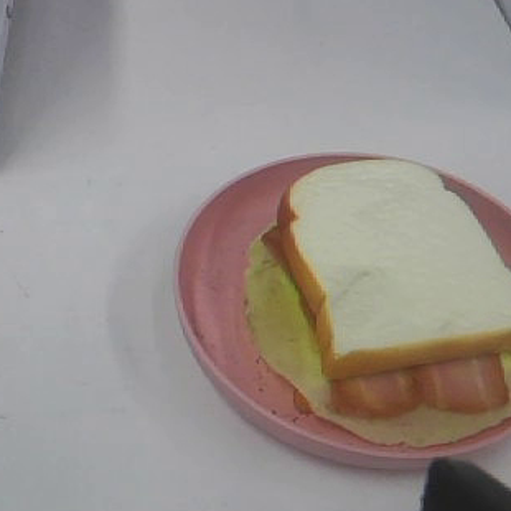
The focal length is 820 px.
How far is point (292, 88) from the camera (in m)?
0.595
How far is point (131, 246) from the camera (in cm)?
49.1
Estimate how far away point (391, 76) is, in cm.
60.7
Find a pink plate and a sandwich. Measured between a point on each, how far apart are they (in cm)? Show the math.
Pink plate: pixel (211, 256), depth ≈ 46.7 cm
Sandwich: pixel (388, 305), depth ≈ 39.8 cm
Offset across the image ≈ 8.8 cm
Depth offset = 46.7 - 39.8 = 6.9 cm
Total distance = √(offset across the image² + depth offset²) = √(8.8² + 6.9²) = 11.2 cm
